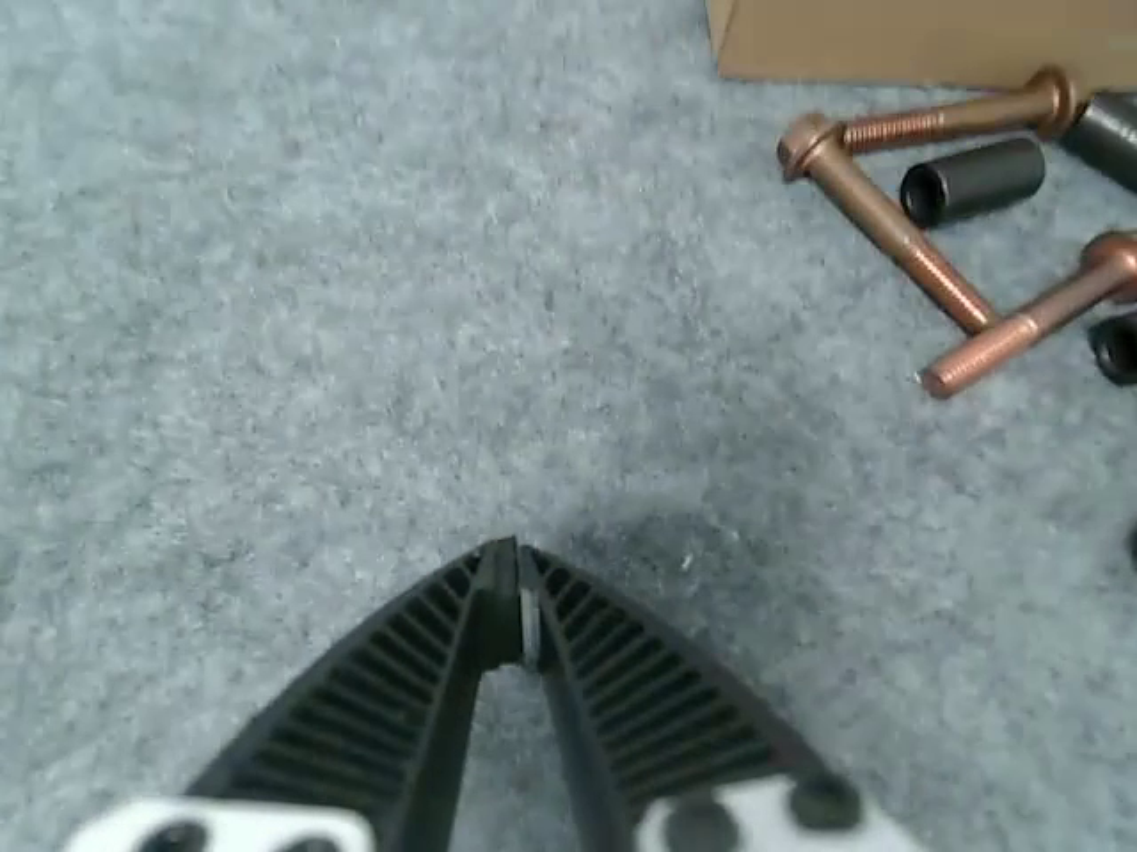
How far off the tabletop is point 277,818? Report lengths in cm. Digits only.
9.0
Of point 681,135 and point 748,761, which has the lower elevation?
point 681,135
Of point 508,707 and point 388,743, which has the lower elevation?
point 508,707
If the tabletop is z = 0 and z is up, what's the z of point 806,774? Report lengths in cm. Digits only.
8.9
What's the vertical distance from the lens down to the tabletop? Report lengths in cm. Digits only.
17.1
